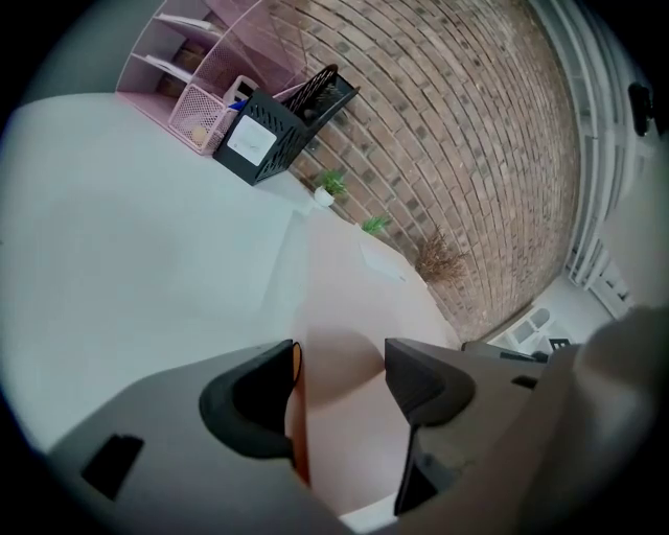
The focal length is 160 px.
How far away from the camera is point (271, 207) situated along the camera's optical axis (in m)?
0.23

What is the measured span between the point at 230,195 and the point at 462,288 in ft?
3.92

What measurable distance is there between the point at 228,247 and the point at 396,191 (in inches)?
21.44

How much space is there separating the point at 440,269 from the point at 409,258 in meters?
0.22

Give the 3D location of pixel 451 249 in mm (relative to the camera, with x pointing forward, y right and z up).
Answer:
(666, 556, 68)

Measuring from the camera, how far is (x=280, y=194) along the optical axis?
285 millimetres

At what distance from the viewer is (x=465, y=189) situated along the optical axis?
494mm

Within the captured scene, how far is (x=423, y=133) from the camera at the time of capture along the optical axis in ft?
1.26

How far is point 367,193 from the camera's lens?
1.673 ft

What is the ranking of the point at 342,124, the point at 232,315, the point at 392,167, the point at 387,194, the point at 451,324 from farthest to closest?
the point at 451,324 > the point at 387,194 > the point at 392,167 > the point at 342,124 > the point at 232,315

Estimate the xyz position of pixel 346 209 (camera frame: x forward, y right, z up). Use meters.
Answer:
(0.541, 0.035, 0.191)

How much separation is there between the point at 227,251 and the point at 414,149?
584mm

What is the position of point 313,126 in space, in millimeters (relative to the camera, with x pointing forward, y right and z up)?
(265, -49, 283)

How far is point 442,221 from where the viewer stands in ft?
1.89

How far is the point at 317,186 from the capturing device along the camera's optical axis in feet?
1.59

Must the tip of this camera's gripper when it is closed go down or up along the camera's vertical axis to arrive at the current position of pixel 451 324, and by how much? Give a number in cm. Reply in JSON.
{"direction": "down", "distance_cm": 47.9}

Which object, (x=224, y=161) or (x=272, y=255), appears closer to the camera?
(x=272, y=255)

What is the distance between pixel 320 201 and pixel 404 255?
0.45 m

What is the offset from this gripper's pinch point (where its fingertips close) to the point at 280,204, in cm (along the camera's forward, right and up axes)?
(15.2, -10.7, 15.8)

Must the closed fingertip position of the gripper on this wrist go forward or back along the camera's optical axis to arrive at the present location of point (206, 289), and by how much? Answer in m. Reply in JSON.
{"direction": "back", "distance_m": 0.019}

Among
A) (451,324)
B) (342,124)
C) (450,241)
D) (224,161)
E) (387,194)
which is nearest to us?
(224,161)

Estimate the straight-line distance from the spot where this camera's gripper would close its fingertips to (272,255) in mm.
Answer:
106

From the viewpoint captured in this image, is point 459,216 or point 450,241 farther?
point 450,241

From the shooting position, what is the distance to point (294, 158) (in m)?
0.38

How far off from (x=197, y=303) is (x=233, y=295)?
0.092 feet

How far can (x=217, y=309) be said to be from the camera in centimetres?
9.0

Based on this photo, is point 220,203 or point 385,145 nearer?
point 220,203
